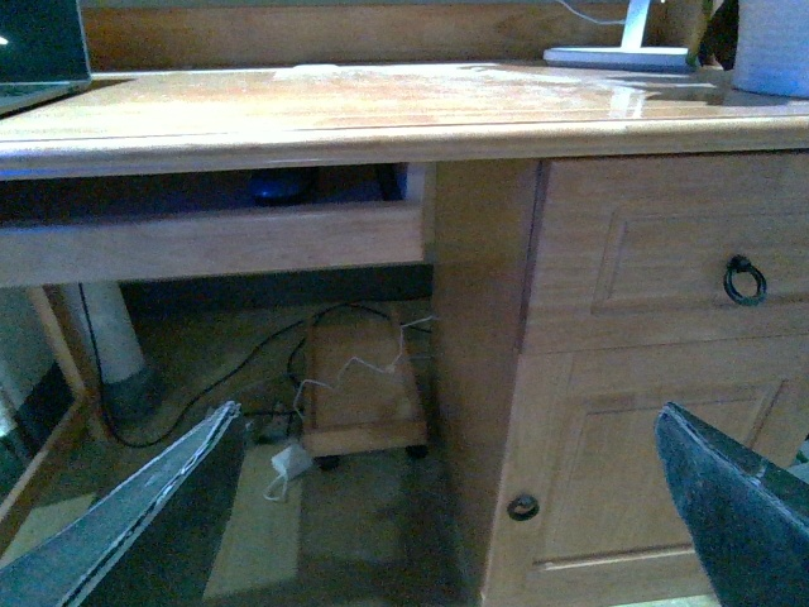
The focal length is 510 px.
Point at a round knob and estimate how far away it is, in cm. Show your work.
Location: (522, 508)
Endpoints: (507, 507), (539, 507)
Apparent size = 539 - 507 = 32 px
True size ~ 4.2 cm
Depth = focal length * true size / apparent size = 510 * 4.2 / 32 = 66.9 cm
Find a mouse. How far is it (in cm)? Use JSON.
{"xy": [278, 186], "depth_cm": 39.0}
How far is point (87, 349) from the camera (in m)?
1.14
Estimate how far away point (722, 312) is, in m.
0.50
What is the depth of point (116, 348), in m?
1.18
